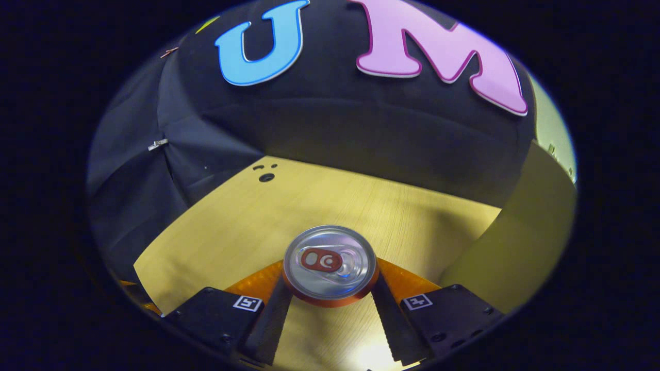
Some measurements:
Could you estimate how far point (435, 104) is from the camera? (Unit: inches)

That's 8.8 in.

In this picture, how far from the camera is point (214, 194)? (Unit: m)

Around 0.485 m.

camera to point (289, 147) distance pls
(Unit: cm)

It's roughly 52.8 cm from the lens.

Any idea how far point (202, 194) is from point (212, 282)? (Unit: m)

Approximately 0.687 m.

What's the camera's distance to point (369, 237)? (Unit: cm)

It's 32.3 cm away.

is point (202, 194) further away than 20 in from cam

yes

